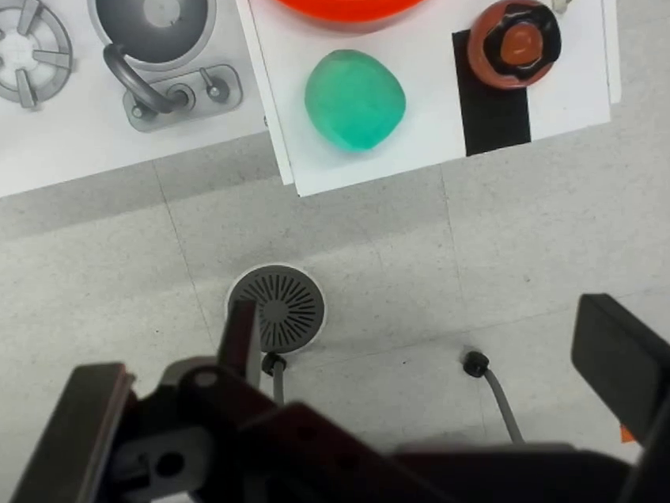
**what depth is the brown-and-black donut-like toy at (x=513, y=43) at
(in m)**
0.39 meters or so.

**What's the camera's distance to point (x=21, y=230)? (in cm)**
125 centimeters from the camera.

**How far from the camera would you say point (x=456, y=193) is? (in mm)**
Somewhere near 1293 millimeters.

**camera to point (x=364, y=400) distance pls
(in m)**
Its depth is about 1.44 meters.

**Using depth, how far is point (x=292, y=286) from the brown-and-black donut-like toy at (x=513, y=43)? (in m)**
About 0.97 meters.

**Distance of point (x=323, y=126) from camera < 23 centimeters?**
no

